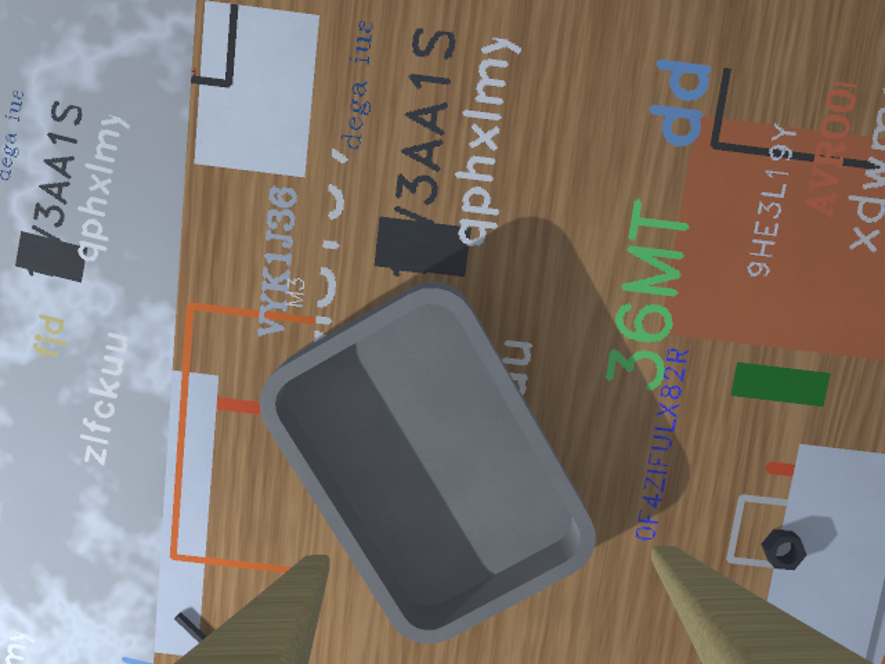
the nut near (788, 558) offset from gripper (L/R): 4.8 in right
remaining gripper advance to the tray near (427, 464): 5.1 in
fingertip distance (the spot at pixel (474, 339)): 4.6 in
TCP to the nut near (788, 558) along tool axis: 5.0 in
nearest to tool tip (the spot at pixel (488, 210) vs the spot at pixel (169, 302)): the spot at pixel (488, 210)
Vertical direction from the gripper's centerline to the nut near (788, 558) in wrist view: down
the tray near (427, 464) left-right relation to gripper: left
